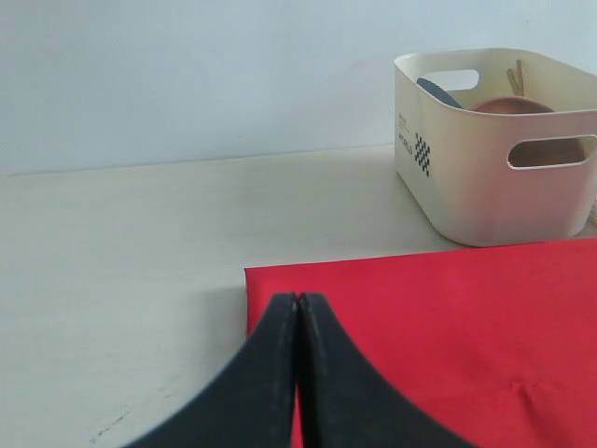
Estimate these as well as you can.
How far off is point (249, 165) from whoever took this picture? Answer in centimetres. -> 65.6 centimetres
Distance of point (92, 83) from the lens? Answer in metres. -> 0.609 metres
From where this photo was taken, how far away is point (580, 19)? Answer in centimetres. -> 64.7 centimetres
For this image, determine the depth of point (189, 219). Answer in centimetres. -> 53.3 centimetres
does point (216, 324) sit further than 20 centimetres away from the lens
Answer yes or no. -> yes
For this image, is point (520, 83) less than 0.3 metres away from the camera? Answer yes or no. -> no
